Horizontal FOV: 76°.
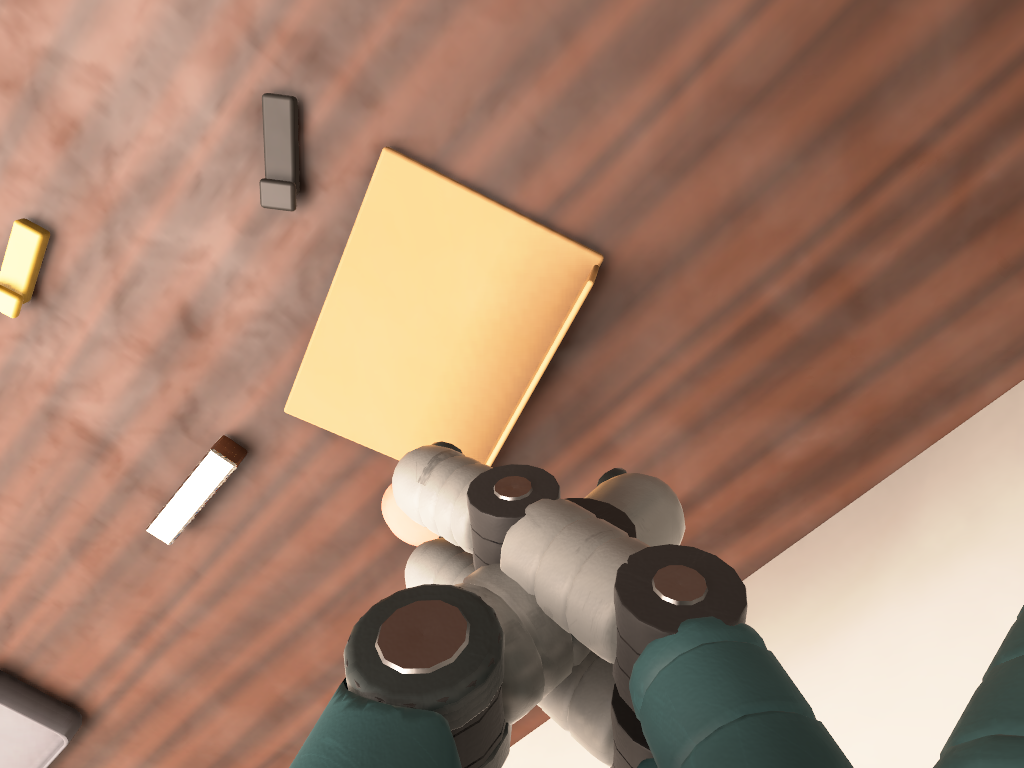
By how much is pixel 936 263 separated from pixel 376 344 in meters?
0.291

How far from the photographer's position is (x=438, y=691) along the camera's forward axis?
0.086m

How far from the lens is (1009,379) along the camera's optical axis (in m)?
0.356

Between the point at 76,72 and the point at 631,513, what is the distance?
33.7cm

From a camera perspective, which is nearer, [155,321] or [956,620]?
[155,321]

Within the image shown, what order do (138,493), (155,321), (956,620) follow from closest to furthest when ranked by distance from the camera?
(155,321) < (138,493) < (956,620)

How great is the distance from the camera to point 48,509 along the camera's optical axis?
416mm

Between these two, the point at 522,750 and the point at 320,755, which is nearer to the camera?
the point at 320,755

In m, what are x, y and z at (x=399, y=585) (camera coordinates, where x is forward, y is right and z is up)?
(0.433, -0.074, -0.133)

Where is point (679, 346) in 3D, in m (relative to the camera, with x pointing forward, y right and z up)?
(0.354, 0.091, 0.020)

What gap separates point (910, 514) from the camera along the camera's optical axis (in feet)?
3.131

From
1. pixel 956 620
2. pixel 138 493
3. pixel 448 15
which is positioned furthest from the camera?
pixel 956 620

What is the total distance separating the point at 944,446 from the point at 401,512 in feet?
3.049

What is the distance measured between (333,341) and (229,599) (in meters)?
0.214

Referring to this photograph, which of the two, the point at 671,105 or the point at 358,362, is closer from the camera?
the point at 671,105

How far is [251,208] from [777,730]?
0.331 meters

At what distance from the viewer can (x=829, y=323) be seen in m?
0.346

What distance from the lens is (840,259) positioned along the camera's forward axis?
33.1 centimetres

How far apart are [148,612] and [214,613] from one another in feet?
0.152

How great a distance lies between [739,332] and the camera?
0.350 meters

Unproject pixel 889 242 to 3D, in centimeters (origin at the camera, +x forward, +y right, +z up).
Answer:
(32.7, 18.8, 7.1)

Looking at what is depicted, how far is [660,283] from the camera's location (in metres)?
0.340

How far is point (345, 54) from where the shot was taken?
0.979ft
